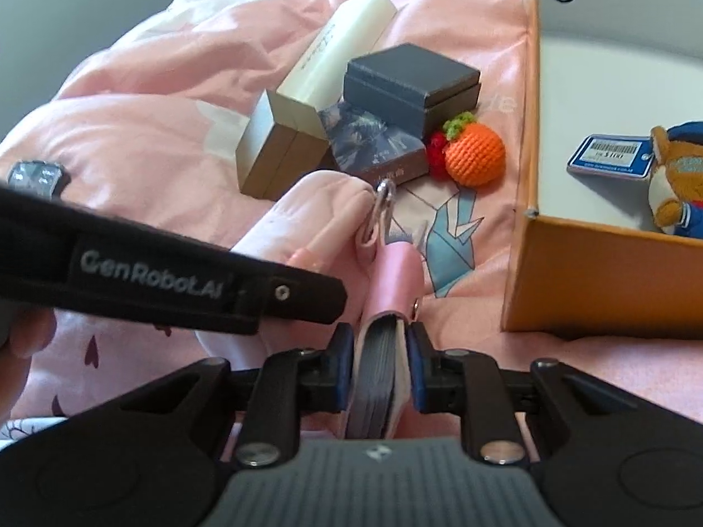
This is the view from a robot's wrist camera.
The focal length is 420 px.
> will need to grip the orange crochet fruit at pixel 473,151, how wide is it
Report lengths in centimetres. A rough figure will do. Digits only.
5
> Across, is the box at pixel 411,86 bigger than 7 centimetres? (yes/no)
yes
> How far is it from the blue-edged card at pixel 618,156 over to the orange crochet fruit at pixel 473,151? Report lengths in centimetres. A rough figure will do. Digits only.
10
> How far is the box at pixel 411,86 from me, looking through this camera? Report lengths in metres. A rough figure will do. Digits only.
0.26
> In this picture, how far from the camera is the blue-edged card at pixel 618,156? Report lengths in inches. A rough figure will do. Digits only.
9
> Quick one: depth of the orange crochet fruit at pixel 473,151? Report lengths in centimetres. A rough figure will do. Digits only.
26
